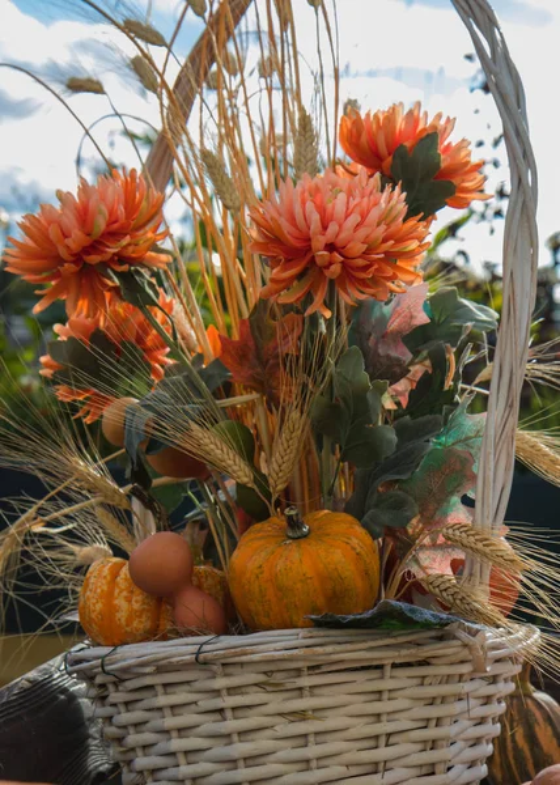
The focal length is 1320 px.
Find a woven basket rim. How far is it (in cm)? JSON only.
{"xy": [309, 646], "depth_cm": 77.9}
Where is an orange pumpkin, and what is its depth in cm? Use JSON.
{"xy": [134, 606], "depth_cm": 86.4}
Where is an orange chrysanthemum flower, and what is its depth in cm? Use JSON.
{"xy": [338, 240], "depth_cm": 81.3}
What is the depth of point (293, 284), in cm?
84.4
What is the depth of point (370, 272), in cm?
82.7
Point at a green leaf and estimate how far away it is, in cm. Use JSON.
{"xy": [389, 618], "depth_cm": 77.1}
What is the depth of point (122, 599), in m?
0.86
